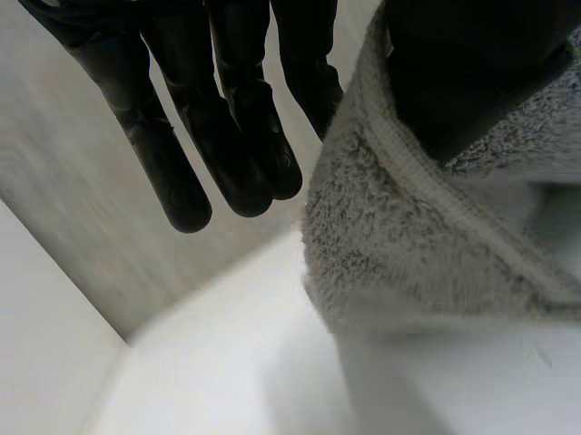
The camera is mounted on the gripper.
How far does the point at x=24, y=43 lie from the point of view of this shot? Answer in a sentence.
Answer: It's about 55.3cm away.
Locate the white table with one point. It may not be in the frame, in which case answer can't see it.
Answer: x=228, y=381
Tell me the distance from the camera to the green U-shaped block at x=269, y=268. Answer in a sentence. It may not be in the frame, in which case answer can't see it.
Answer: can't see it
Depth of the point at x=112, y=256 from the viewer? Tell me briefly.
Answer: Close to 63.6cm.
